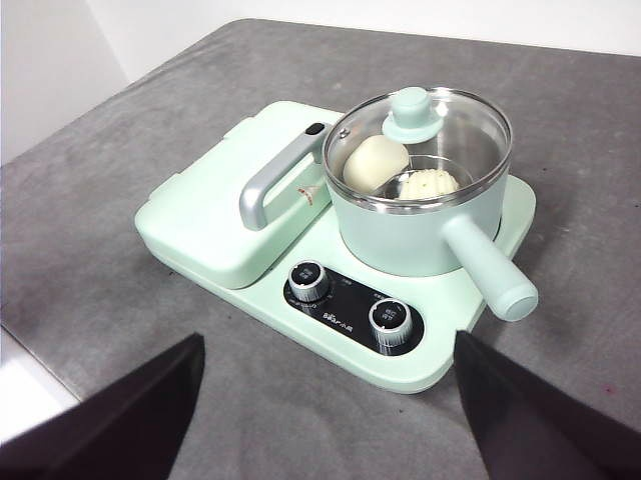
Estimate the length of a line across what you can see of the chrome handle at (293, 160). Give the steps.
Actual size ≈ 13.1 cm
Edge pixels: (242, 220), (325, 123)
Size in the image = √((325 - 242)² + (220 - 123)²) = 128 px
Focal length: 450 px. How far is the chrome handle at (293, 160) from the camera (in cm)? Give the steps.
Distance = focal length × actual size / size in the image = 450 × 13.1 / 128 = 46.1 cm
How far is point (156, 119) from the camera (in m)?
0.797
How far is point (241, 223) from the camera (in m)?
0.436
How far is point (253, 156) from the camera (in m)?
0.507
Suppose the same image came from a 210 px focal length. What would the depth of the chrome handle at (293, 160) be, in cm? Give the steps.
Distance = focal length × actual size / size in the image = 210 × 13.1 / 128 = 21.5 cm
